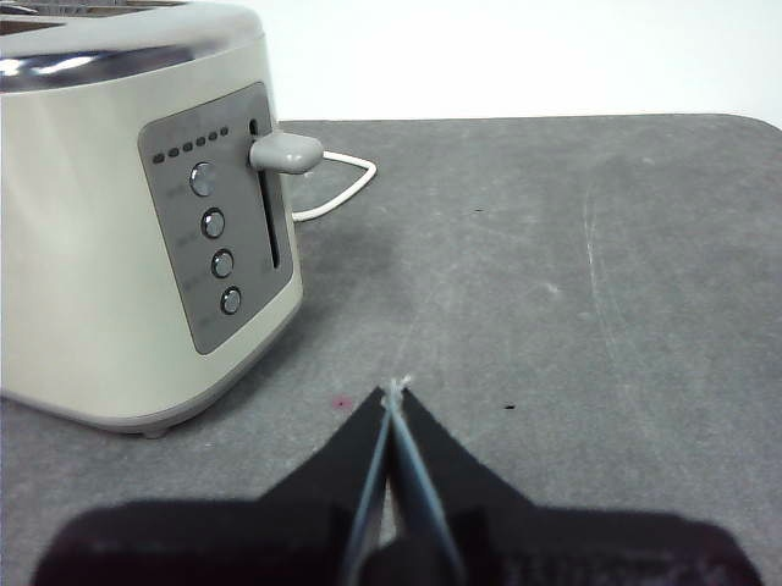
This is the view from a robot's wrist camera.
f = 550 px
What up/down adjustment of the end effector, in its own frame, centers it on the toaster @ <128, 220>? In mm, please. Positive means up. 21
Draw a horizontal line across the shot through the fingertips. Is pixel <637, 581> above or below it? below
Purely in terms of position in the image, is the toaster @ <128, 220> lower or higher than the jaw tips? higher
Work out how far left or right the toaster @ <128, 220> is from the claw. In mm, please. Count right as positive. -103
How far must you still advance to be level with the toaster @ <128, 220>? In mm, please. 92
